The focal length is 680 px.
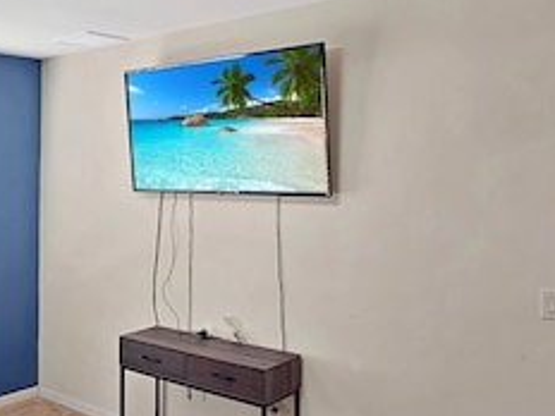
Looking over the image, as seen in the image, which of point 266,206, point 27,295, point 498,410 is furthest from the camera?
point 27,295

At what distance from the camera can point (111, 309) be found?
422cm

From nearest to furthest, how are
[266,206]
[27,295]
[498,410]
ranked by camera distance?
[498,410]
[266,206]
[27,295]

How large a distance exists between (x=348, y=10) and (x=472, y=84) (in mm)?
674

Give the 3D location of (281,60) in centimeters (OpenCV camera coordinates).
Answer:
(-1, -68, 336)

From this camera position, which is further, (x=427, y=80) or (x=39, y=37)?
(x=39, y=37)

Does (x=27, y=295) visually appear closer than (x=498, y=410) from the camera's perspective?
No

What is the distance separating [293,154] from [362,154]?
1.04 ft

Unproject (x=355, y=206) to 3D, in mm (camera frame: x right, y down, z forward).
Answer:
(331, 6, 3365)

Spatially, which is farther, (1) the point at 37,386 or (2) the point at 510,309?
(1) the point at 37,386

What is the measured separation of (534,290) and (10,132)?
3.25 meters

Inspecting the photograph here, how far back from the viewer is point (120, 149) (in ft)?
13.7

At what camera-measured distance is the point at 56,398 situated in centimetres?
446

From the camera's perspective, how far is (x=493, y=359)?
119 inches

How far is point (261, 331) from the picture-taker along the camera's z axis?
11.9 feet

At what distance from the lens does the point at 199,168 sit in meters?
3.72

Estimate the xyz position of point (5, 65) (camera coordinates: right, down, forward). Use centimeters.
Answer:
(-182, -96, 438)

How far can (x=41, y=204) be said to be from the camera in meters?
4.61

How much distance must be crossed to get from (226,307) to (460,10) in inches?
70.4

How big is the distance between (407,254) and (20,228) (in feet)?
8.69

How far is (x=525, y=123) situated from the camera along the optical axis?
118 inches

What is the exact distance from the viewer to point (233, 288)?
3.74 m

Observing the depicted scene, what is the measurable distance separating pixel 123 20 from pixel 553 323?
2.43m
